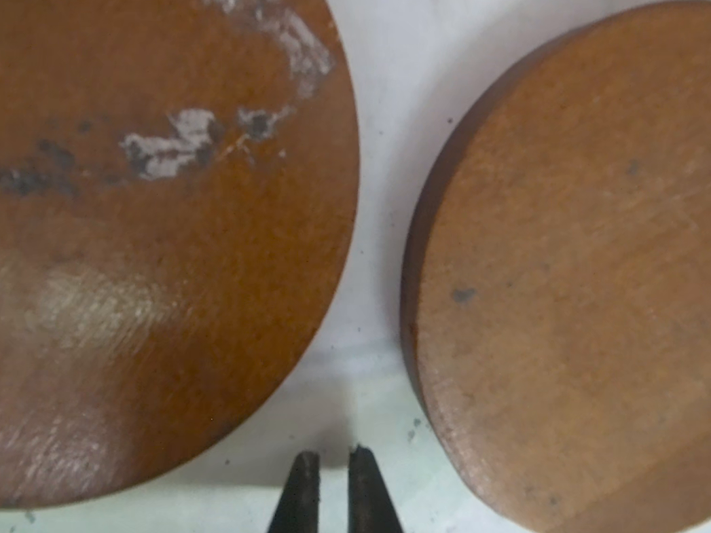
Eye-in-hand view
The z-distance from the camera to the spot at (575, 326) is four inches.
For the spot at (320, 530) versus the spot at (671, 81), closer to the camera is the spot at (671, 81).
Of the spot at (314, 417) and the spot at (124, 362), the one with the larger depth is the spot at (314, 417).
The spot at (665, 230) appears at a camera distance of four inches.
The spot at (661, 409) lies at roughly four inches from the camera.
